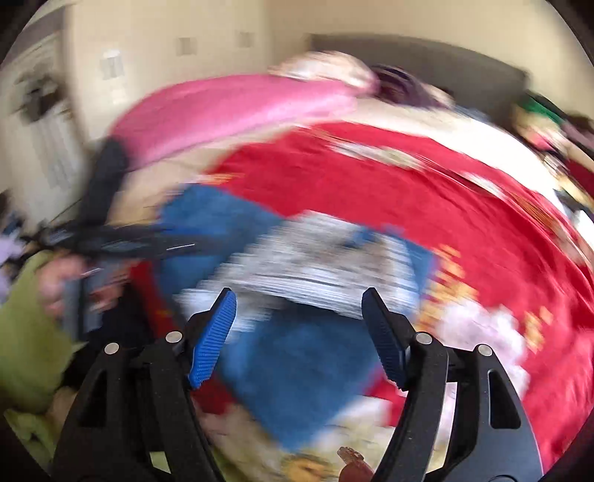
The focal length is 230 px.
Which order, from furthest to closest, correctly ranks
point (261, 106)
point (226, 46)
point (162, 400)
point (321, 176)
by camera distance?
point (226, 46)
point (261, 106)
point (321, 176)
point (162, 400)

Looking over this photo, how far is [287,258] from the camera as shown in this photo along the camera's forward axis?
0.233m

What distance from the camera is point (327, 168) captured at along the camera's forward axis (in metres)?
0.409

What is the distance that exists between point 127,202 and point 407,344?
1.860ft

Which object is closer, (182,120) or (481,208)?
(481,208)

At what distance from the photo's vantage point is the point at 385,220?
0.305 metres

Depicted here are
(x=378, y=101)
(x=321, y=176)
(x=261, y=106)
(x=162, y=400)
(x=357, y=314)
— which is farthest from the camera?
(x=378, y=101)

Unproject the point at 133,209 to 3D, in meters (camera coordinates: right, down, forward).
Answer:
(-0.349, -0.058, 0.396)

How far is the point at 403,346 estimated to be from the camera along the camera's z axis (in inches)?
2.78

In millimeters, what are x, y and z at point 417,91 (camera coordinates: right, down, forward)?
(789, -948, 1107)

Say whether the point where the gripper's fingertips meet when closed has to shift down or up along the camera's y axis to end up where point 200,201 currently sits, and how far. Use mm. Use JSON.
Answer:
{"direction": "up", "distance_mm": 86}

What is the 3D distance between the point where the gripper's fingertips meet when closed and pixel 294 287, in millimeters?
71

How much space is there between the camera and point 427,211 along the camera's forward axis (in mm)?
312

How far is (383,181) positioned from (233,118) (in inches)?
22.05

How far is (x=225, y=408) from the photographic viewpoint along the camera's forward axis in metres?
0.155

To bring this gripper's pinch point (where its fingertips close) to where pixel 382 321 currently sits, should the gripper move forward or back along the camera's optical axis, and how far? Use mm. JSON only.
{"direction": "back", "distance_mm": 41}

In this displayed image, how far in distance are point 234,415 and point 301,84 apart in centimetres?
102.3

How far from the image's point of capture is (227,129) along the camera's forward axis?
681 millimetres

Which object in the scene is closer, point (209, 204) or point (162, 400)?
point (162, 400)

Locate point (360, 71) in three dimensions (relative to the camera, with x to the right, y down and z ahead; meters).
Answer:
(0.400, -1.040, 1.116)

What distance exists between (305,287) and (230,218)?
0.154 m

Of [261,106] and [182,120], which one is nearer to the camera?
[182,120]

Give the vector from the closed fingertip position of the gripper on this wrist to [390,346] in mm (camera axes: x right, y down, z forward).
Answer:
(36, 7, -53)

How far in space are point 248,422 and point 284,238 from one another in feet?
0.626

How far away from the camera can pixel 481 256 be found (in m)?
0.241

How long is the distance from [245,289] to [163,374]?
0.536ft

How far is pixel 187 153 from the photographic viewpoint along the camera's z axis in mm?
611
